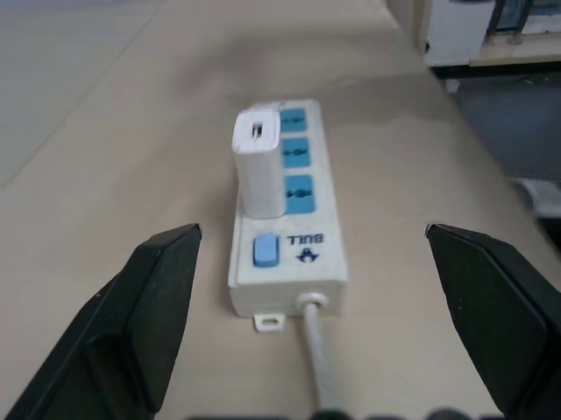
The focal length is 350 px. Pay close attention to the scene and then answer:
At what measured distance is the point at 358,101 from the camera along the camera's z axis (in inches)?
12.11

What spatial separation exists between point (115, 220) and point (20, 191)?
0.291ft

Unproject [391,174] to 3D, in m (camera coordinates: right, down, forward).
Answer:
(0.077, -0.026, 0.240)

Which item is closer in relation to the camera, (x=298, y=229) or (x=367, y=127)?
(x=298, y=229)

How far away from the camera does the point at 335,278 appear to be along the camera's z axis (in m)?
0.15

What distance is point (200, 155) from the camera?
0.27 meters

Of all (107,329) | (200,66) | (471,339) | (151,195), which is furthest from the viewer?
(200,66)

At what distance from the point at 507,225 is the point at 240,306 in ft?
0.55

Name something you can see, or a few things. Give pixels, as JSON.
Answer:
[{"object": "thin white cord", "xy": [318, 367]}]

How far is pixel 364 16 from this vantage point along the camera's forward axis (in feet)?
1.49

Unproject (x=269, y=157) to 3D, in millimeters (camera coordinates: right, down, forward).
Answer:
(-5, -24, 152)

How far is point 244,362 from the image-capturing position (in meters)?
0.16

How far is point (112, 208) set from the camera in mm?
231

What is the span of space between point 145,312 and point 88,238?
0.575 feet

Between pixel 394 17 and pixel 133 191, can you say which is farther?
pixel 394 17

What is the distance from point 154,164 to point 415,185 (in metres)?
0.19

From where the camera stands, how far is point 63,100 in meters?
0.34

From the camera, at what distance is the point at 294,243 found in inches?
6.50
